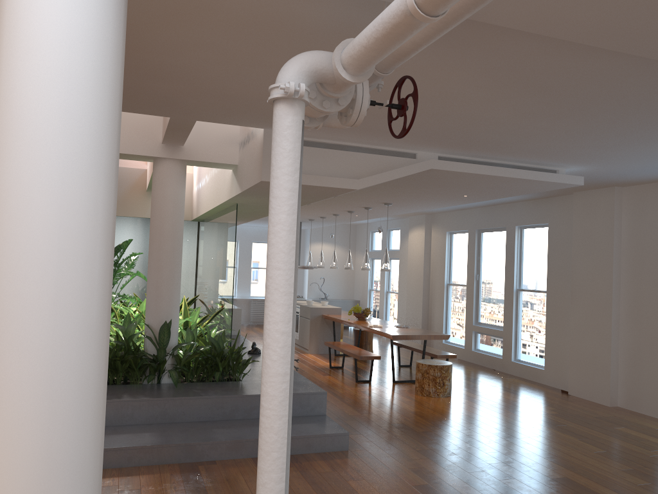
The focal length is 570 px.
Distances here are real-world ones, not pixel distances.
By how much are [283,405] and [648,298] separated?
20.4 ft

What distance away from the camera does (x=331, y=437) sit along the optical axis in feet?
15.9

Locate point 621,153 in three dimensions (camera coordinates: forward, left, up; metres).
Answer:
(5.18, -2.66, 0.85)

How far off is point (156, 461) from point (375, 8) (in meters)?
3.62

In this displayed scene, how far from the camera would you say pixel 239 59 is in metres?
3.19

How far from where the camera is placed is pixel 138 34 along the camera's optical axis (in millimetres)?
2888

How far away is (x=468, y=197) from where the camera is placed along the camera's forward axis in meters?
7.24

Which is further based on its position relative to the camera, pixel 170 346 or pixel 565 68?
pixel 170 346

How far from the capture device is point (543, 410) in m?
6.66

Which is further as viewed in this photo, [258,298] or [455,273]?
[258,298]

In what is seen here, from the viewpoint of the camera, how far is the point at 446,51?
9.69 feet

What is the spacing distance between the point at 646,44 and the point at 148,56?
99.7 inches

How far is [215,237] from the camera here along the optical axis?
8060 mm

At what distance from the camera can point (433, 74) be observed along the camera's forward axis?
3.30 metres

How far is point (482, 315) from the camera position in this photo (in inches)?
388

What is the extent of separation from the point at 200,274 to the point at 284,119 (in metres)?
7.93

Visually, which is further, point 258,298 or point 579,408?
point 258,298

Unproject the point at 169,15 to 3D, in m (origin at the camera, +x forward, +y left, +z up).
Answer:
(2.65, 0.74, 1.08)

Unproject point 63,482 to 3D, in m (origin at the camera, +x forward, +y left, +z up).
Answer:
(1.47, 0.68, -0.61)

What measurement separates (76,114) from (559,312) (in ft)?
25.3

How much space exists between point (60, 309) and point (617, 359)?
7.09 meters

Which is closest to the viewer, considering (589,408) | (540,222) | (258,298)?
(589,408)

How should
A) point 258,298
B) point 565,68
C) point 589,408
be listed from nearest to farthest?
point 565,68
point 589,408
point 258,298
